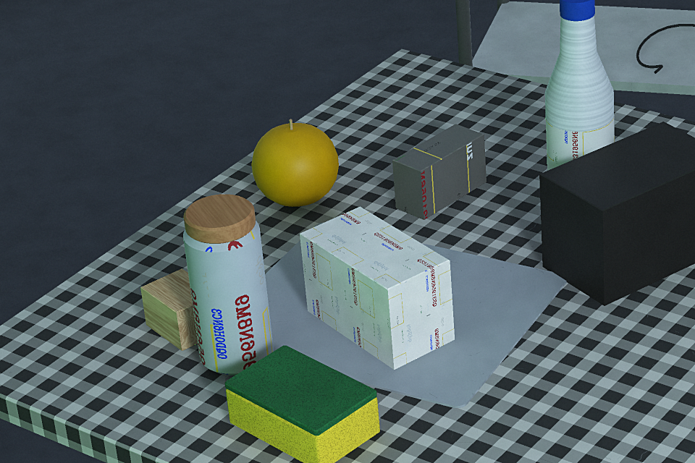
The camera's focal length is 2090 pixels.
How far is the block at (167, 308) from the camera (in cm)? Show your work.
Physical span ≈ 6.0 cm
Edges: (163, 277), (173, 344)
Span in pixels = √((173 − 163)² + (344 − 277)²) = 68 px
Distance = focal length × physical span ÷ span in pixels = 2090 × 6.0 ÷ 68 = 184.4 cm
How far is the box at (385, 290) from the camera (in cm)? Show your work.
Physical span ≈ 15.6 cm
Edges: (301, 233), (454, 337)
Span in pixels = √((454 − 301)² + (337 − 233)²) = 185 px
Distance = focal length × physical span ÷ span in pixels = 2090 × 15.6 ÷ 185 = 176.2 cm
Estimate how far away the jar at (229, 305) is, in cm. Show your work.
Physical span ≈ 14.9 cm
Edges: (216, 194), (238, 372)
Span in pixels = √((238 − 216)² + (372 − 194)²) = 179 px
Distance = focal length × physical span ÷ span in pixels = 2090 × 14.9 ÷ 179 = 174.0 cm
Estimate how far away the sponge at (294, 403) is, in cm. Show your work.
Physical span ≈ 11.8 cm
Edges: (236, 374), (367, 440)
Span in pixels = √((367 − 236)² + (440 − 374)²) = 147 px
Distance = focal length × physical span ÷ span in pixels = 2090 × 11.8 ÷ 147 = 167.8 cm
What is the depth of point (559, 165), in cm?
184.5
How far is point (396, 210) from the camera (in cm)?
195.5
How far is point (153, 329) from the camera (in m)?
1.806
